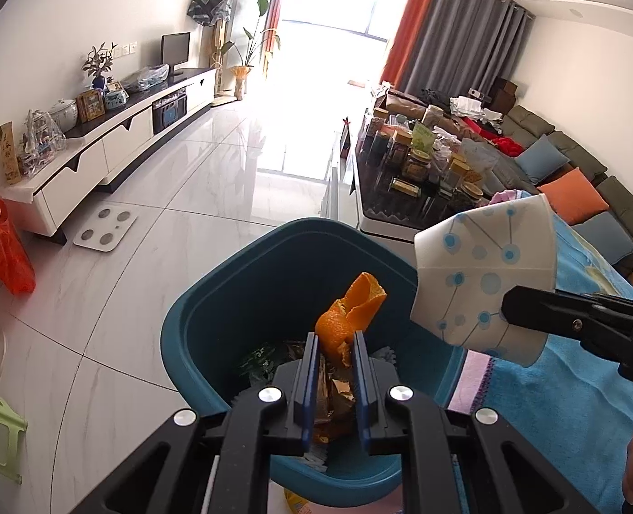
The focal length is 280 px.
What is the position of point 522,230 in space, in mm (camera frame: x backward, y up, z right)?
(-105, 14, 96)

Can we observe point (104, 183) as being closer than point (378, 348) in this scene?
No

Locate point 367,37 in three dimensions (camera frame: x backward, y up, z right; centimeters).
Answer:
(-267.8, 278.5, 57.8)

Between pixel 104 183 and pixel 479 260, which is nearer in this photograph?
pixel 479 260

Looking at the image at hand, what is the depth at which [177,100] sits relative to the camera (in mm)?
1571

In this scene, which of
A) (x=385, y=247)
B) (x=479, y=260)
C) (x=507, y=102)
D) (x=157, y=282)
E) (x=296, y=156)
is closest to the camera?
(x=479, y=260)

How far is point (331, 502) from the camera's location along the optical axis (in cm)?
9.8

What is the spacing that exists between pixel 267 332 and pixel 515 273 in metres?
0.241

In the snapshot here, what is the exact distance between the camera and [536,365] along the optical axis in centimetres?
12.3

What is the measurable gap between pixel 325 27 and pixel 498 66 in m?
2.231

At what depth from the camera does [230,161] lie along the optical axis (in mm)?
1612

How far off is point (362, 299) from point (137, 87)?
6.717ft

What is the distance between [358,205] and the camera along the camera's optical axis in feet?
2.628

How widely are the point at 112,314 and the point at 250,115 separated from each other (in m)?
2.110

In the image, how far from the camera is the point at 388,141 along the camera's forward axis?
99.7 centimetres

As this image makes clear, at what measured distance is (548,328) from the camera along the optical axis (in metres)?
0.083

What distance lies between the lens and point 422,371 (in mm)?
217

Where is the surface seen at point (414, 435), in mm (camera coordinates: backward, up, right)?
(-57, -45, 24)

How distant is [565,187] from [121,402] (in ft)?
8.286

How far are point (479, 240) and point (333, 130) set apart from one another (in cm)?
245.6

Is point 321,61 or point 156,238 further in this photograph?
point 321,61

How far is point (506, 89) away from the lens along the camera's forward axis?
7.504 feet

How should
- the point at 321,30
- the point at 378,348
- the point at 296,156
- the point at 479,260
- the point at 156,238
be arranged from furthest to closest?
the point at 321,30 → the point at 296,156 → the point at 156,238 → the point at 378,348 → the point at 479,260
